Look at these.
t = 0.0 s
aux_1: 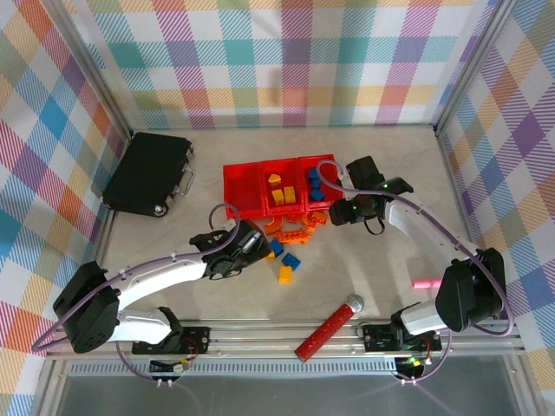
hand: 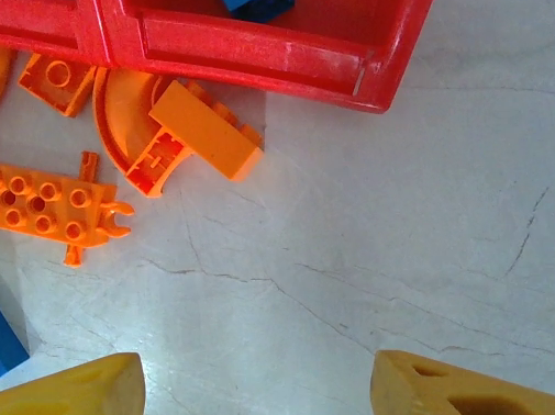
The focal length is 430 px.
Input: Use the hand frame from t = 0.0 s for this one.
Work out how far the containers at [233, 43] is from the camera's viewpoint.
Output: 17.2 cm
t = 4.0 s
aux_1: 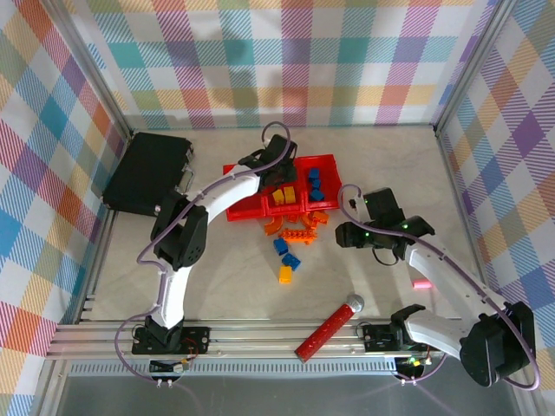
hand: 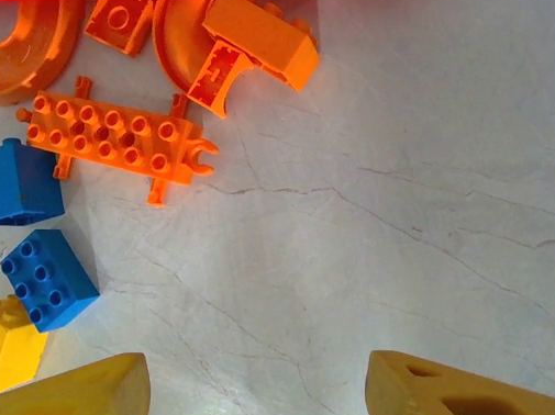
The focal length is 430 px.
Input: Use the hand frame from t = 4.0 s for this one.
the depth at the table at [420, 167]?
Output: 20.1 cm
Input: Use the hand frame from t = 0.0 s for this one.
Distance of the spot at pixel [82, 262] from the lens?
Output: 22.3 cm
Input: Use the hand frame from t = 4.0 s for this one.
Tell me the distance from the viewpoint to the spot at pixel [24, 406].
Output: 6.7 cm
